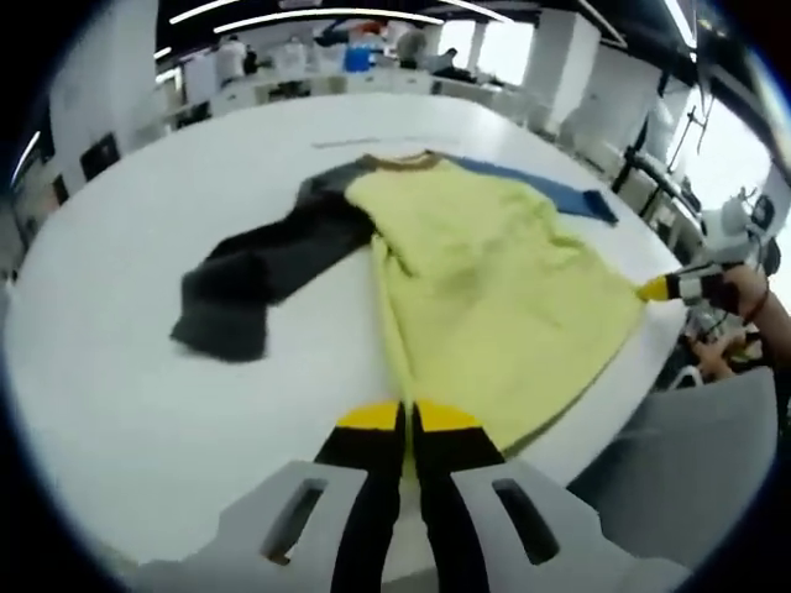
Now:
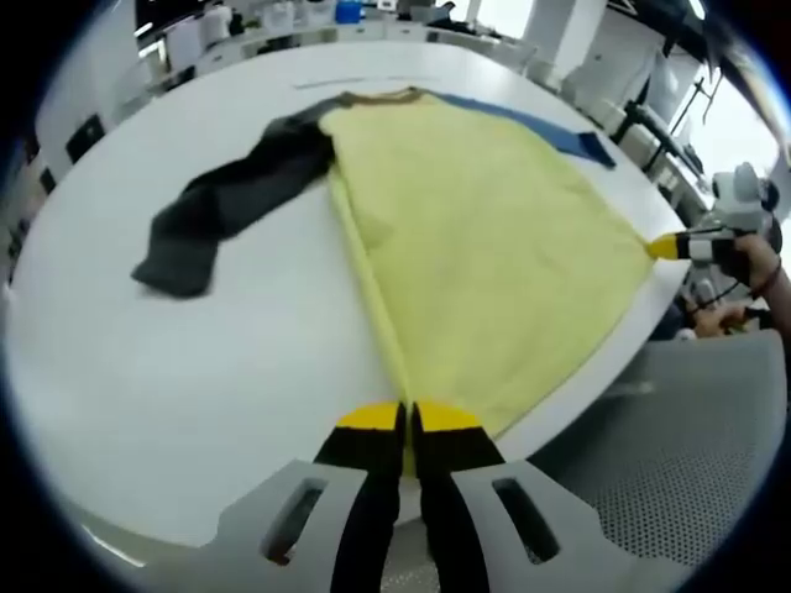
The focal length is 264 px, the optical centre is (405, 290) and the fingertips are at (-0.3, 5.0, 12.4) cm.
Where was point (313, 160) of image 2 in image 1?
[346, 225]
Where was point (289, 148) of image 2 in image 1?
[323, 216]
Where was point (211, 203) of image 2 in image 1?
[255, 268]
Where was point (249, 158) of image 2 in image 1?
[285, 223]
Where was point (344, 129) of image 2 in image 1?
[371, 194]
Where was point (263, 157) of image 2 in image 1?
[299, 221]
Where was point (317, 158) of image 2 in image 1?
[348, 223]
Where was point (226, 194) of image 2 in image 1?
[267, 259]
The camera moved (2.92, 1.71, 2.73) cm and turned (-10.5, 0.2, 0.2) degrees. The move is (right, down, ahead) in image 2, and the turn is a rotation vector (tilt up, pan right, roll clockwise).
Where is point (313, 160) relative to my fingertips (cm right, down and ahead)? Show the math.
In image 1: (346, 225)
Lens distortion: too large to triangulate
Estimated depth ≈ 21.7 cm
Right of the camera ≈ -8.6 cm
Down from the camera ≈ -12.3 cm
From the fingertips = (right, down, depth) - fingertips = (-8.6, -12.3, 21.7) - (-0.3, 5.0, 12.4) = (-8.3, -17.3, 9.3) cm
Is that point where the fingertips would close? no
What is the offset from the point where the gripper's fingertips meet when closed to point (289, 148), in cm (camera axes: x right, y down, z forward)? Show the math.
In image 1: (323, 216)
Lens distortion: too large to triangulate
Estimated depth ≈ 21.8 cm
Right of the camera ≈ -11.6 cm
Down from the camera ≈ -14.2 cm
From the fingertips = (right, down, depth) - fingertips = (-11.6, -14.2, 21.8) - (-0.3, 5.0, 12.4) = (-11.3, -19.2, 9.4) cm
Is that point where the fingertips would close? no
